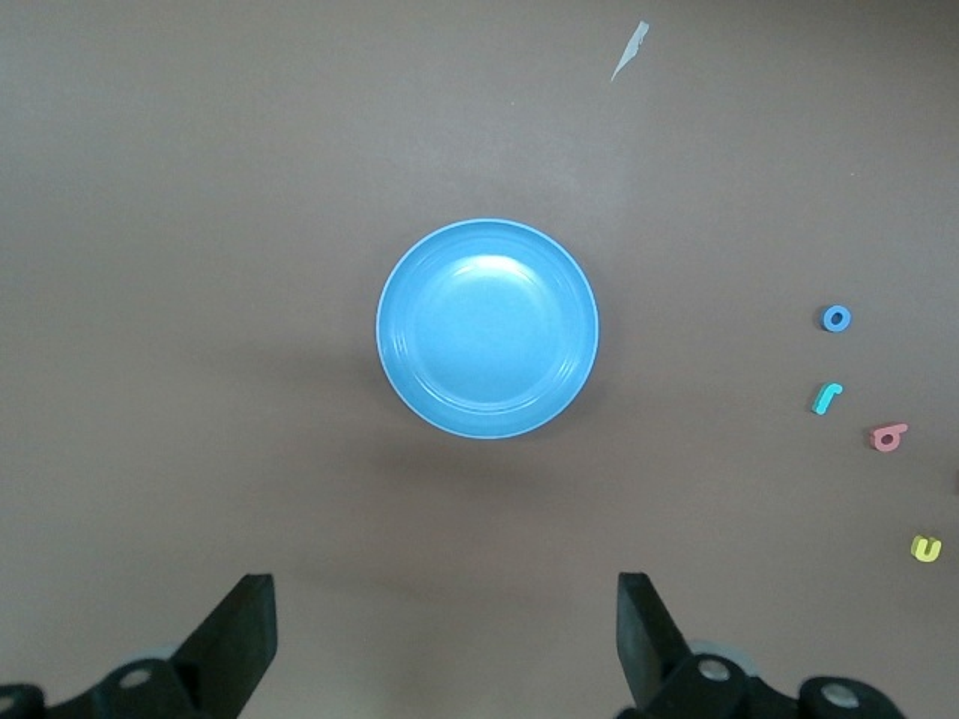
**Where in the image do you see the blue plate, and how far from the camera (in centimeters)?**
column 487, row 331, 53.4 cm

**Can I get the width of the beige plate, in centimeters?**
I can't see the beige plate here.

